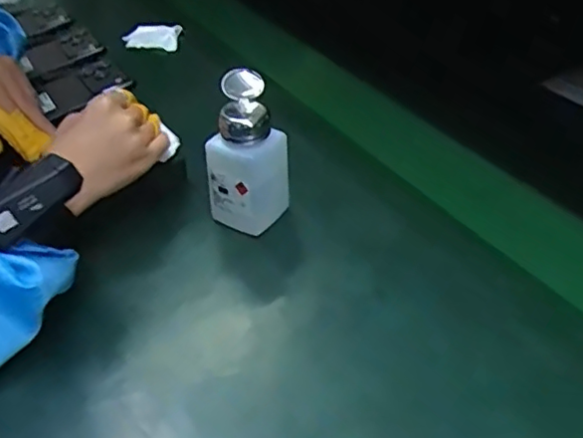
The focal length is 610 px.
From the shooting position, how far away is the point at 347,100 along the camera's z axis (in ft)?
2.242

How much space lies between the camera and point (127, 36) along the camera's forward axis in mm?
798

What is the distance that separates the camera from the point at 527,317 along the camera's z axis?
0.447 metres

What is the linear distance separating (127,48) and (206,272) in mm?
416

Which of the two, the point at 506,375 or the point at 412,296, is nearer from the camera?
the point at 506,375

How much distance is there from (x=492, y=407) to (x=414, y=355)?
62 mm

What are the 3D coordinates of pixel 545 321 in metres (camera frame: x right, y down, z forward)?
(0.184, 0.074, 0.443)

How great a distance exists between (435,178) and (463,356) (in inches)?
8.78

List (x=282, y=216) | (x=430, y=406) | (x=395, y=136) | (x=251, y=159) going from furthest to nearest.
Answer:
1. (x=395, y=136)
2. (x=282, y=216)
3. (x=251, y=159)
4. (x=430, y=406)

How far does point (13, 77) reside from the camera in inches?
20.60

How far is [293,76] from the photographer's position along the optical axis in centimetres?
69.0

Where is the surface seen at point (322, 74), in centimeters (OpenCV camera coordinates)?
(3.7, -17.2, 73.1)

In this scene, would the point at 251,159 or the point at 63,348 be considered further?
the point at 251,159

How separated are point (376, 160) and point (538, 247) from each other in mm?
163

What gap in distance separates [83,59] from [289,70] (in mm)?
236

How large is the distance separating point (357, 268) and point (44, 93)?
0.382 meters

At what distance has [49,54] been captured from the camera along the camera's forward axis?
2.325 feet

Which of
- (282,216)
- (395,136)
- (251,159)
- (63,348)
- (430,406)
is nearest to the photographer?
(430,406)

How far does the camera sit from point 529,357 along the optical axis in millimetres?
415

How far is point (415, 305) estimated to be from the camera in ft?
1.520

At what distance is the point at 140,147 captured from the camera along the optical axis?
1.664 ft

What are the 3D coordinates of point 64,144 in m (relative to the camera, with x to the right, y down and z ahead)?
(-0.172, -0.056, 0.465)
